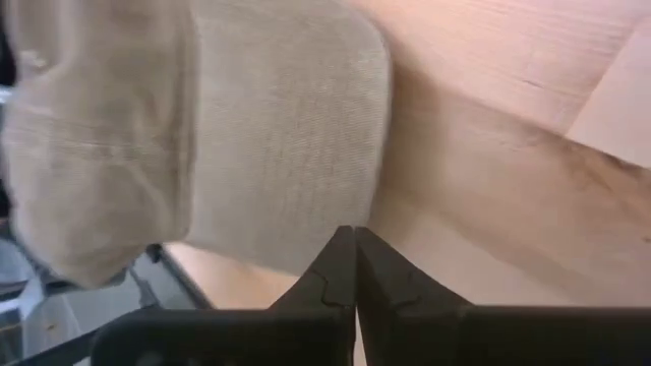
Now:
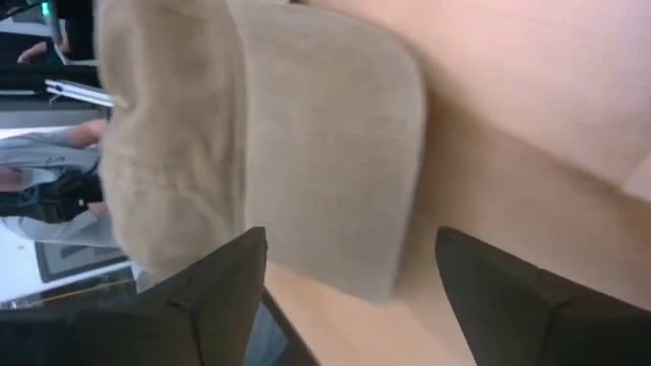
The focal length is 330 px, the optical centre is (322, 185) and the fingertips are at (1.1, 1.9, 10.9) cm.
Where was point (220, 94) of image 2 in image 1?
[167, 50]
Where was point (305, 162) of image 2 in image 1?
[266, 126]
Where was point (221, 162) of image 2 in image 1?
[167, 124]
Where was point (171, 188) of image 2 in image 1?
[102, 156]
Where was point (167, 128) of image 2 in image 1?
[99, 84]
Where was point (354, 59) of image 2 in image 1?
[316, 23]
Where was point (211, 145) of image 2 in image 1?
[155, 105]
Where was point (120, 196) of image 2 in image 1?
[30, 169]
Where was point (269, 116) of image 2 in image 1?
[223, 77]
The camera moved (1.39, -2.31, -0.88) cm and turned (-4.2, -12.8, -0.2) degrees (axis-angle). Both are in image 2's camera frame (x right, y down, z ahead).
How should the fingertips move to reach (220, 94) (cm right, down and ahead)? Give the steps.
Match in image 1: (167, 50)
Lens distortion: small
With the camera's turn undone = (167, 50) rotated by (4.2, 12.8, 0.2) degrees = (247, 32)
Shift in y = 32 - 94 = -62 px
Pixels from centre = 32 - 185 = -153 px
Depth = (focal length * move down - pixels from centre * move ahead) / shift = (330 * (-2.31) - (-153) * (-0.88)) / (-62) = (-762.3 - 134.64) / (-62) = -896.94 / (-62) = 14.5 cm
Right of the camera = (x - centre x) * depth / focal length = (220 - 322) * 14.5 / 330 = -4.5 cm
Down from the camera = (y - centre y) * depth / focal length = (94 - 185) * 14.5 / 330 = -4.0 cm
Offset = (right, down, depth) - fingertips = (-4.5, -4.0, 14.5) - (1.1, 1.9, 10.9) = (-5.6, -5.9, 3.6) cm
Would closing now pinch that exact spot? no
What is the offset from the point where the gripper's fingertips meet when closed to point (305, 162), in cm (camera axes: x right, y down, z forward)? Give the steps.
Match in image 1: (266, 126)
Lens distortion: small
With the camera's turn undone = (266, 126) rotated by (4.2, 12.8, 0.2) degrees = (340, 101)
Shift in y = 101 - 162 = -61 px
Pixels from centre = 101 - 185 = -84 px
Depth = (focal length * move down - pixels from centre * move ahead) / shift = (330 * (-2.31) - (-84) * (-0.88)) / (-61) = (-762.3 - 73.92) / (-61) = -836.22 / (-61) = 13.7 cm
Right of the camera = (x - centre x) * depth / focal length = (305 - 322) * 13.7 / 330 = -0.7 cm
Down from the camera = (y - centre y) * depth / focal length = (162 - 185) * 13.7 / 330 = -1.0 cm
Offset = (right, down, depth) - fingertips = (-0.7, -1.0, 13.7) - (1.1, 1.9, 10.9) = (-1.8, -2.9, 2.8) cm
Would closing now pinch that exact spot? no
